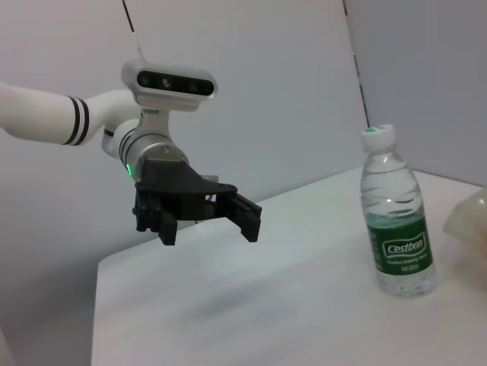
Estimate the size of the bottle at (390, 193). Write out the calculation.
Actual size ≈ 18.0 cm
Edges: (377, 128), (411, 297)
Size in the image = √((411 − 377)² + (297 − 128)²) = 172 px
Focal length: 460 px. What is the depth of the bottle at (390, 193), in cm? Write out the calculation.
Distance = focal length × actual size ÷ size in the image = 460 × 18.0 ÷ 172 = 48.1 cm
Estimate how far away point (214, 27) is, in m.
0.84
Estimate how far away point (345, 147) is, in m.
0.96
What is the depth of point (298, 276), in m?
0.59
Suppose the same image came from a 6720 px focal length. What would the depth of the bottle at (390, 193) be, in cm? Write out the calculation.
Distance = focal length × actual size ÷ size in the image = 6720 × 18.0 ÷ 172 = 703.3 cm
